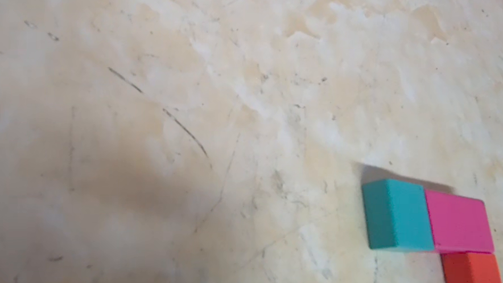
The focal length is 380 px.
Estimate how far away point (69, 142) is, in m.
0.124
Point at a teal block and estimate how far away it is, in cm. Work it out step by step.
Location: (397, 216)
Edge pixels: (365, 221), (427, 212)
Size in pixels = √((427 − 365)² + (221 − 212)²) = 63 px
True size ≈ 3.2 cm
Depth = focal length × true size / size in pixels = 380 × 3.2 / 63 = 19.3 cm
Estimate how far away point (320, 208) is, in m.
0.174
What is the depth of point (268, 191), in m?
0.161
